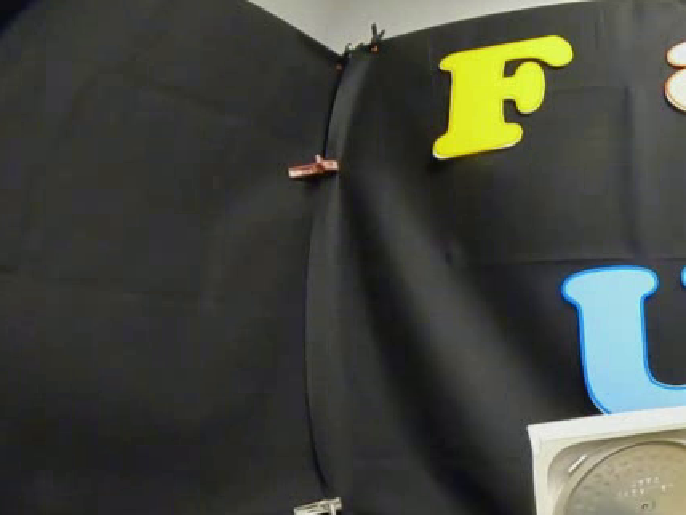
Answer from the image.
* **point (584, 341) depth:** 761 millimetres
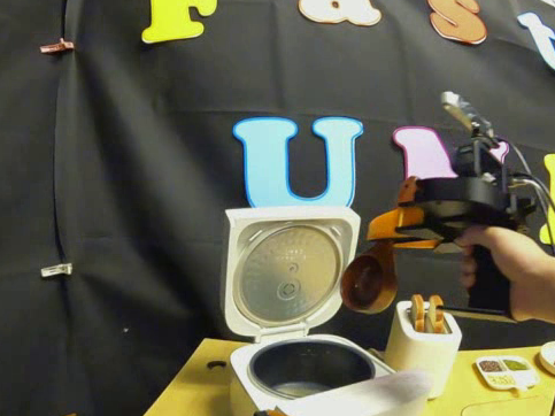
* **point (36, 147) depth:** 792 millimetres
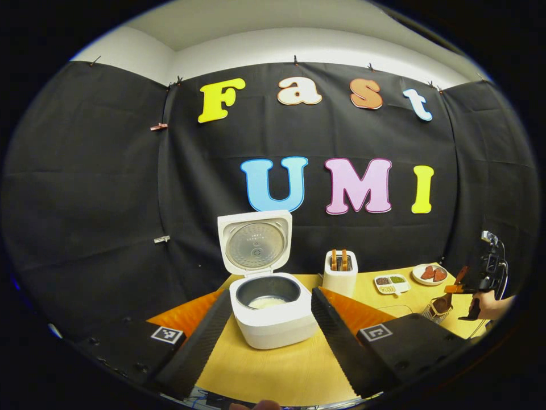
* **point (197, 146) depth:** 898 millimetres
